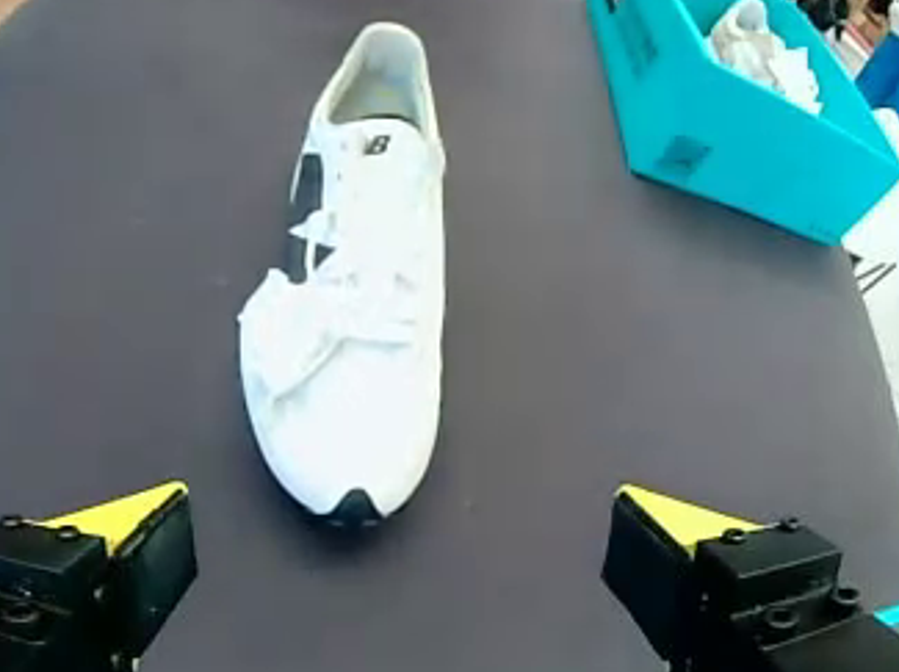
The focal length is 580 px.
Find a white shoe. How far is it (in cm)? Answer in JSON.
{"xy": [344, 322], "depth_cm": 27.2}
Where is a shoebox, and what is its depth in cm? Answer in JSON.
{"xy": [706, 131], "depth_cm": 45.5}
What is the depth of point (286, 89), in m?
0.465
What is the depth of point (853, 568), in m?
0.329
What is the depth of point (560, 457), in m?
0.339
